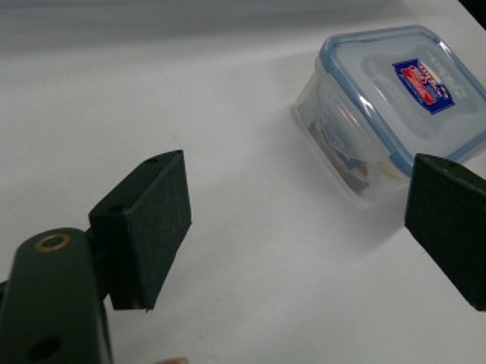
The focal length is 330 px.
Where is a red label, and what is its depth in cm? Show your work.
Location: (424, 85)
Endpoints: (402, 62), (444, 108)
Apparent size = √((444 − 402)² + (108 − 62)²) = 62 px
True size ≈ 3.6 cm
Depth = focal length × true size ÷ apparent size = 330 × 3.6 ÷ 62 = 19.2 cm
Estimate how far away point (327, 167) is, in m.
0.201
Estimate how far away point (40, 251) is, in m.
0.066
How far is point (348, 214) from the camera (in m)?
0.191
